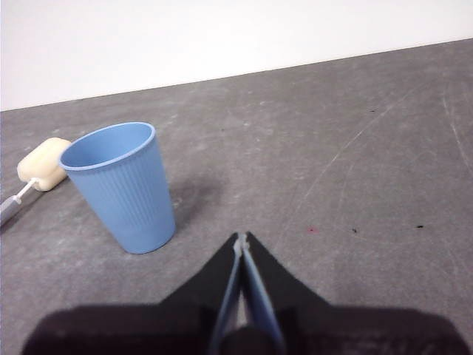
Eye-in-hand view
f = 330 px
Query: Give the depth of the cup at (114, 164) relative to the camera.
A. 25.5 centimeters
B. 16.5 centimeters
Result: A. 25.5 centimeters
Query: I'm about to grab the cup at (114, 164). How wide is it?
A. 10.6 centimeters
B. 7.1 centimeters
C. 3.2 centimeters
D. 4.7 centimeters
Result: B. 7.1 centimeters
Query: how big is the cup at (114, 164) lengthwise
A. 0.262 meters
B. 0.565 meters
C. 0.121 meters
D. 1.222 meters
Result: C. 0.121 meters
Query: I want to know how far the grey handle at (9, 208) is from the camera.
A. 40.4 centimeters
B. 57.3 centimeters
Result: A. 40.4 centimeters
